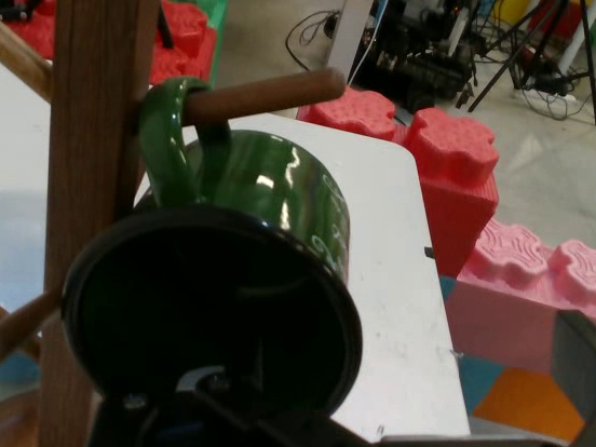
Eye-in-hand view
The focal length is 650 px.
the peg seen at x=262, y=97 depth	0.19 metres.
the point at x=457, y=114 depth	2.26 metres.
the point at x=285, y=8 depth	2.73 metres.
